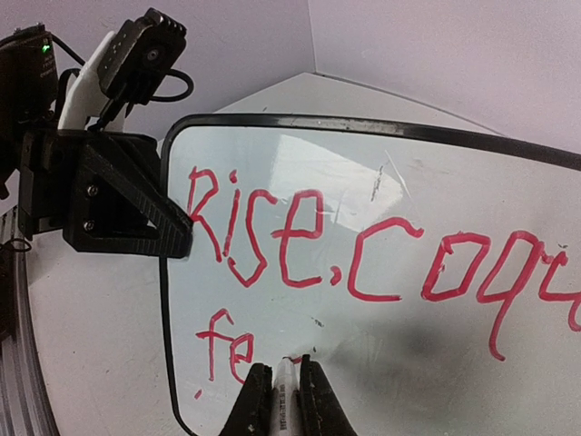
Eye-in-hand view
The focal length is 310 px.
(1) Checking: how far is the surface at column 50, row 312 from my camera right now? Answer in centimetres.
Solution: 29.8 cm
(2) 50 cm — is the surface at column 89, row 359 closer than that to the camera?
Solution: Yes
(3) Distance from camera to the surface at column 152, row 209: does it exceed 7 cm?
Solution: Yes
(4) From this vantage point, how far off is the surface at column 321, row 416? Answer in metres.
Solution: 0.062 m
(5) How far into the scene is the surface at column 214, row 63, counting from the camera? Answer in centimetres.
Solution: 57.4 cm
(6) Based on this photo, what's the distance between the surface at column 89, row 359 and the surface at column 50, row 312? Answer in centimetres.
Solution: 10.3 cm
